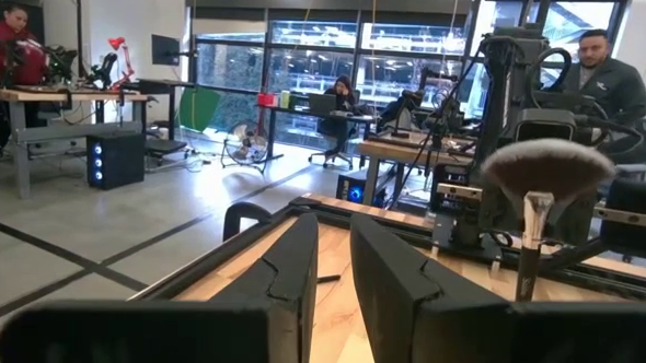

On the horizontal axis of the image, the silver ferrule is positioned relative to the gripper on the right.
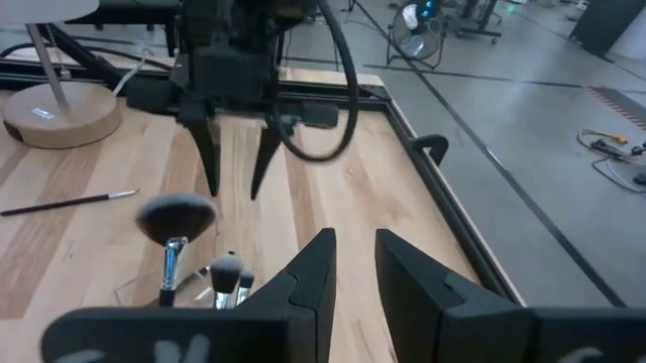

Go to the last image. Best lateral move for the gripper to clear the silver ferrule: right.
